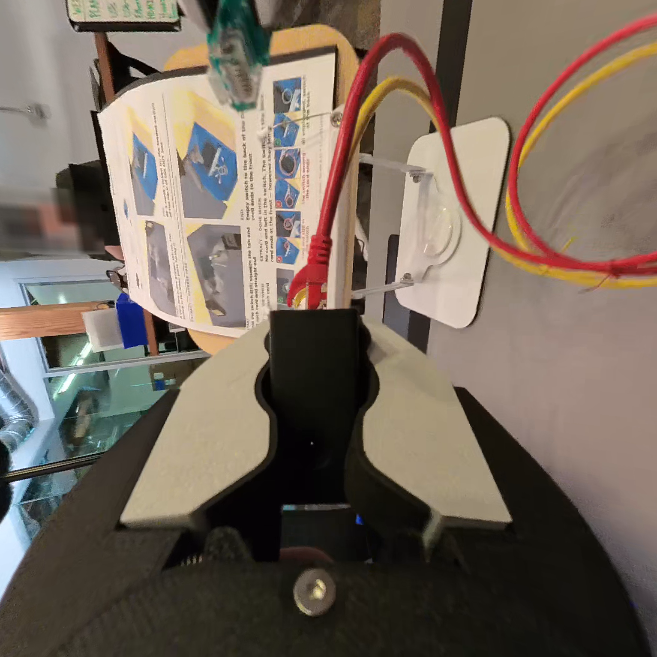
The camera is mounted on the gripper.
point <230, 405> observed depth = 8.4 cm
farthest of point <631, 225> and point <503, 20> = point <503, 20>
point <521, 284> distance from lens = 36.5 cm
